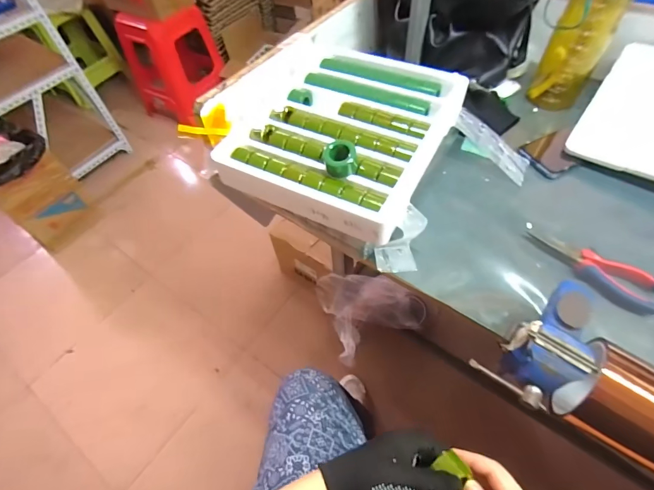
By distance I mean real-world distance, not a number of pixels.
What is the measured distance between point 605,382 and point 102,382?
130.5 cm

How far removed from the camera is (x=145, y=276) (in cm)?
132.5

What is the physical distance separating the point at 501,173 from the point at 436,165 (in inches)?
3.82

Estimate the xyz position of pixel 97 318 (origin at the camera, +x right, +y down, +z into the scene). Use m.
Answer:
(-0.795, 0.255, 1.232)

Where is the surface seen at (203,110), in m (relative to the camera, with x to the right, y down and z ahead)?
(-0.177, -0.194, 0.509)

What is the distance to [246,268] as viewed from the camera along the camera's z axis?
4.300 ft

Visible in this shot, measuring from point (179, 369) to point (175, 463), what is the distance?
0.836 ft

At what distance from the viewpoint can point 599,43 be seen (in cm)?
56.8

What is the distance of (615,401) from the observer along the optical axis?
1.039ft

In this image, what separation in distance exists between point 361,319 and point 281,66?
601 millimetres

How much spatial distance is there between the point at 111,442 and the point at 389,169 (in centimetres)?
115.8

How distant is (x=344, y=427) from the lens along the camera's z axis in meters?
0.57

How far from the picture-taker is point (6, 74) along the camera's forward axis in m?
1.29

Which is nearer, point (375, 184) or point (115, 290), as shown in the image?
point (375, 184)

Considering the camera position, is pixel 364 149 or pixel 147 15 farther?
pixel 147 15

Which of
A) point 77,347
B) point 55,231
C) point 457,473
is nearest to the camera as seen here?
point 457,473

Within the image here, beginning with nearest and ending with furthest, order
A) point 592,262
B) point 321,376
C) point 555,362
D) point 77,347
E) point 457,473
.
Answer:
point 555,362, point 457,473, point 592,262, point 321,376, point 77,347

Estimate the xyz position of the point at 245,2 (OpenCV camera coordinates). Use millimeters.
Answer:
(-406, -1210, 1774)

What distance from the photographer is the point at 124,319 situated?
121.6 cm

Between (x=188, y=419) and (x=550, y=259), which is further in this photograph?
(x=188, y=419)

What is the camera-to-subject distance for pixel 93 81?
185.2cm

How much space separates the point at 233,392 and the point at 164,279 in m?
0.51

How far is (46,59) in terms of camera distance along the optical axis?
58.25 inches
